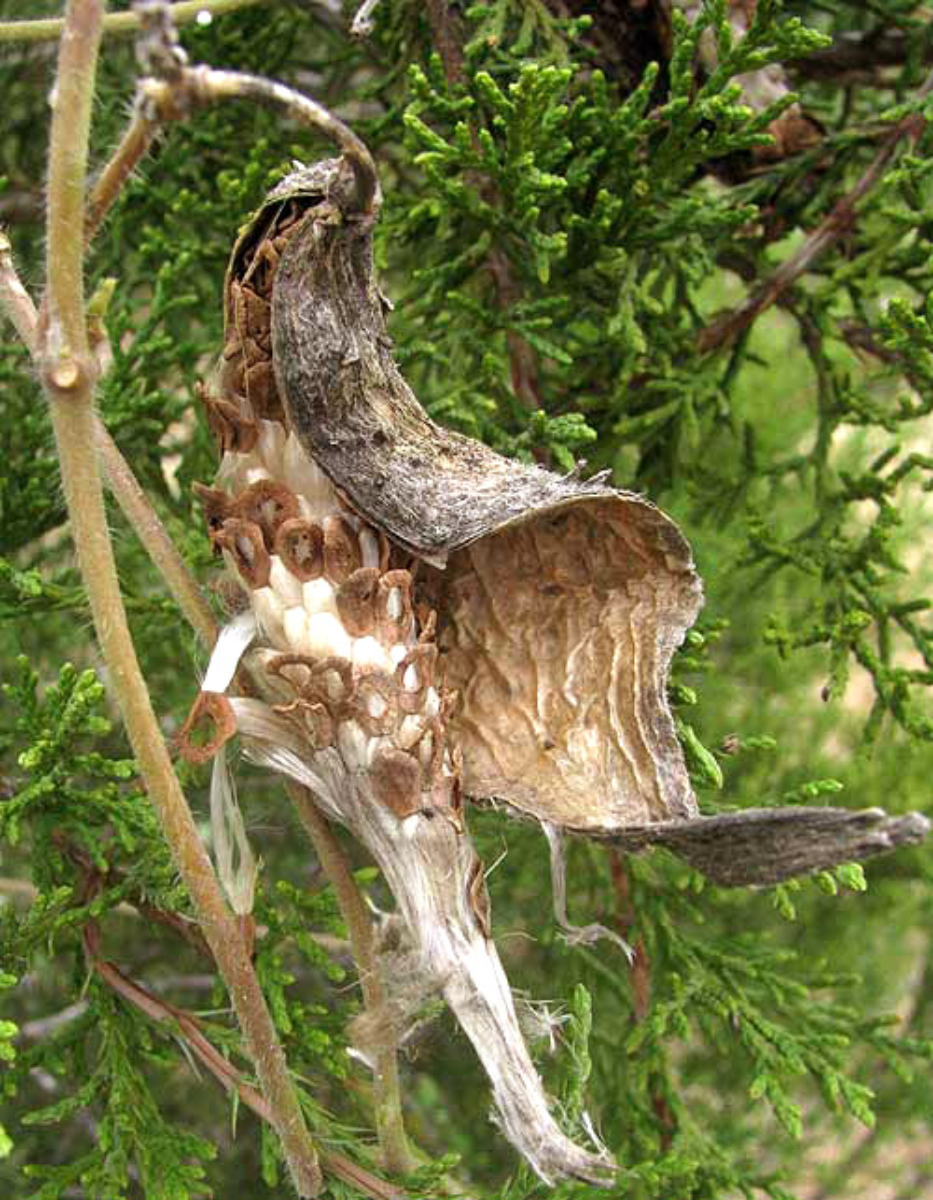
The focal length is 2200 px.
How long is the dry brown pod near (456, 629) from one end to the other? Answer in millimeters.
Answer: About 108mm.
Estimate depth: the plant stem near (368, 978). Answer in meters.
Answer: The plant stem near (368, 978) sits about 0.24m away.
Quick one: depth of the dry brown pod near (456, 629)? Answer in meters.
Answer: 0.25m or so.
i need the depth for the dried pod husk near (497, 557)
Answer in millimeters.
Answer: It's about 250mm away.
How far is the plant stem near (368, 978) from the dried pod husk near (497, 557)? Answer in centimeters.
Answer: About 5cm.
